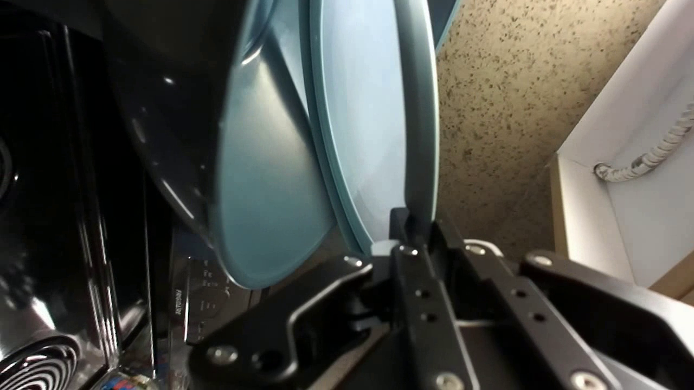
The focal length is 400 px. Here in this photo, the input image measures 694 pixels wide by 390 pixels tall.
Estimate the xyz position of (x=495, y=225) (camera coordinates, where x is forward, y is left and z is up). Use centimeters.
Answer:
(51.0, -18.7, -3.8)

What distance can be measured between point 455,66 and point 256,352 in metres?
0.409

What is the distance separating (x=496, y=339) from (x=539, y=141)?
399 millimetres

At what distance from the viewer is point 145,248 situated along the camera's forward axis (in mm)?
623

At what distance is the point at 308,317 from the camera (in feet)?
0.332

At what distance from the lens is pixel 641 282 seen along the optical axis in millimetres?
312

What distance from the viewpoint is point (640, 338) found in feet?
0.323

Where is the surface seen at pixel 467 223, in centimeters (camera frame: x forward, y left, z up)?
(52.6, -15.5, -3.7)

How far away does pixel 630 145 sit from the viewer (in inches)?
15.65

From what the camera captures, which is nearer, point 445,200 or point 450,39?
point 450,39

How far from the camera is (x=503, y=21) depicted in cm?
39.3

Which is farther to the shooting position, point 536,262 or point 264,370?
point 536,262

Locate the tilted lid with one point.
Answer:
[363,113]

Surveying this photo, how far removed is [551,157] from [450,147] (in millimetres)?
110

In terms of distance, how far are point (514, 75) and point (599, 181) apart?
142mm

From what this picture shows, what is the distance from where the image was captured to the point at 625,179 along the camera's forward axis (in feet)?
1.237

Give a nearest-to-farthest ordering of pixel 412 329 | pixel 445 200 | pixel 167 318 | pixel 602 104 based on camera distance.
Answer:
pixel 412 329, pixel 602 104, pixel 445 200, pixel 167 318

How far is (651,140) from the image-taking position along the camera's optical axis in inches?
14.27
